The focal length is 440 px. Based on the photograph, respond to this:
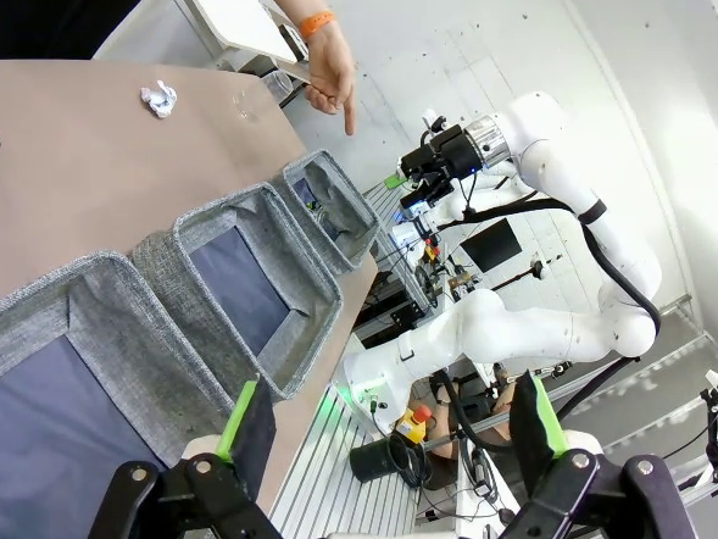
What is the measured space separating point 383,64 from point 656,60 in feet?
6.91

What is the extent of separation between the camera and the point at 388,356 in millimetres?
990

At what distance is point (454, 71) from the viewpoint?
10.608 ft

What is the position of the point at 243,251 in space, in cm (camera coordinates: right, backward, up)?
(-17.0, -63.4, 2.6)

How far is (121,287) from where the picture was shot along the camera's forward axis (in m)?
0.33

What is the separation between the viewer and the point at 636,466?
0.09m

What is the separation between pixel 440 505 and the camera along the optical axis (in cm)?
103.7

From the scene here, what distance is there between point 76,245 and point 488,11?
3.56 metres

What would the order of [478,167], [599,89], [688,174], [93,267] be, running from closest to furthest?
[93,267], [478,167], [688,174], [599,89]

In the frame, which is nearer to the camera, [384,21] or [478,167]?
[478,167]

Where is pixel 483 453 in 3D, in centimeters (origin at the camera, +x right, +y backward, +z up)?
(38.9, -127.1, -57.6)

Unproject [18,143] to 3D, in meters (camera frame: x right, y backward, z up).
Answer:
(-0.349, -0.344, 0.130)

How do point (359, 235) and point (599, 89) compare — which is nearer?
point (359, 235)

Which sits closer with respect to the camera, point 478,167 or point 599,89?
point 478,167

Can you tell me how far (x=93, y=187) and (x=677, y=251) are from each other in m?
4.09

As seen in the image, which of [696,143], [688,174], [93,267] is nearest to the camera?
[93,267]

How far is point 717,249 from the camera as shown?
2371 mm

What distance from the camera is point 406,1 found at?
3.12 metres

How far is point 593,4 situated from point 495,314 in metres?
2.94

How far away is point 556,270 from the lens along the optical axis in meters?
3.52

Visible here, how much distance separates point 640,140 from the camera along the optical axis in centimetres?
295.0

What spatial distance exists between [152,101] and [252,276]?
30.1 centimetres

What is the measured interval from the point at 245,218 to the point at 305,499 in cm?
48.8
